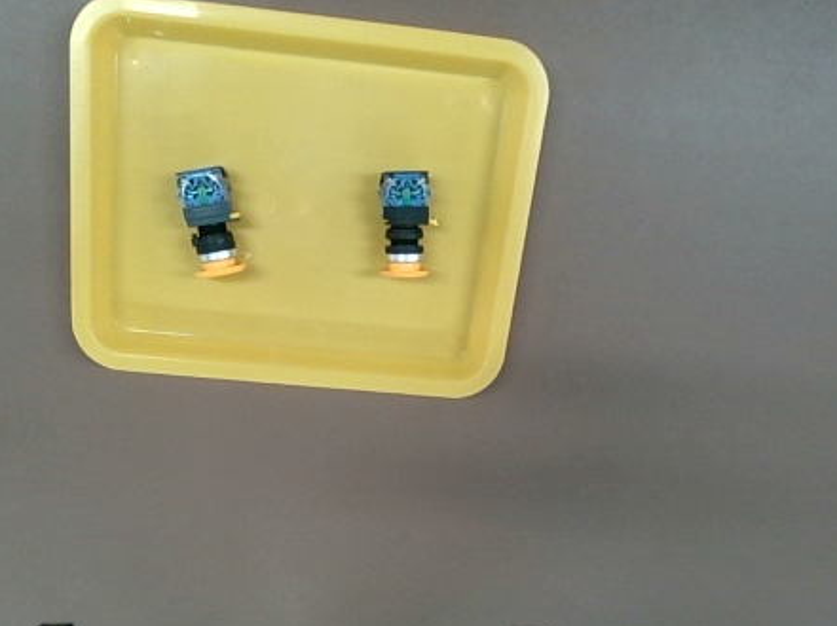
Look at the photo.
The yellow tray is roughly 33.2 centimeters across.
